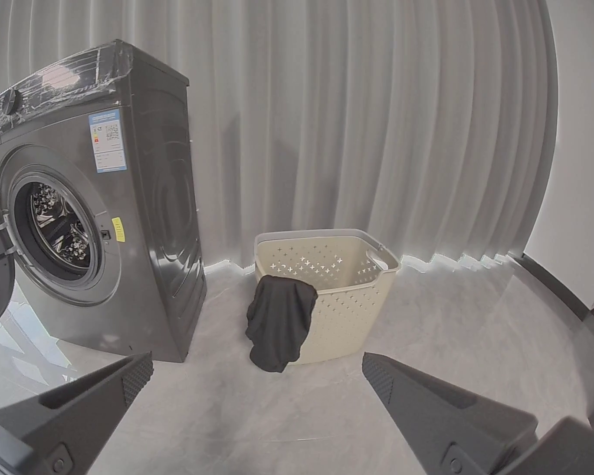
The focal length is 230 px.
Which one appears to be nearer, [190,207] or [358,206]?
[190,207]

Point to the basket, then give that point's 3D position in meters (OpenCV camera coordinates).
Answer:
(338,273), at (0.155, 0.132, 0.833)

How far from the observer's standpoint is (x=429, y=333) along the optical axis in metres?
0.82

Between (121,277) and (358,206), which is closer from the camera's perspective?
(121,277)

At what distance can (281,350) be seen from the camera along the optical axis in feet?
1.69

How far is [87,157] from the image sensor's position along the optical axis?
0.956 ft

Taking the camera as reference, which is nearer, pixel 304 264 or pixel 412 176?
pixel 304 264

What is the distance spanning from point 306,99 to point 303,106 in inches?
1.13

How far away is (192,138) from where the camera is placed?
2.529ft

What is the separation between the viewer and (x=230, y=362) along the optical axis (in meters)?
0.64

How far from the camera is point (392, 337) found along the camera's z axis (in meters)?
0.80

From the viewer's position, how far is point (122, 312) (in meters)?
0.46

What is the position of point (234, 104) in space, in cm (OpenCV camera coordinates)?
(-21.9, -50.6, 75.4)

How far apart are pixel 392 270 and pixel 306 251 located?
287 millimetres

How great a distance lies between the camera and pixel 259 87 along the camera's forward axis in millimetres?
774

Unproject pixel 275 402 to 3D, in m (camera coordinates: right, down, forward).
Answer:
(-0.043, 0.461, 0.543)

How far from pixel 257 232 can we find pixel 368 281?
0.56 metres

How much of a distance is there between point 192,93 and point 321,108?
0.50 m
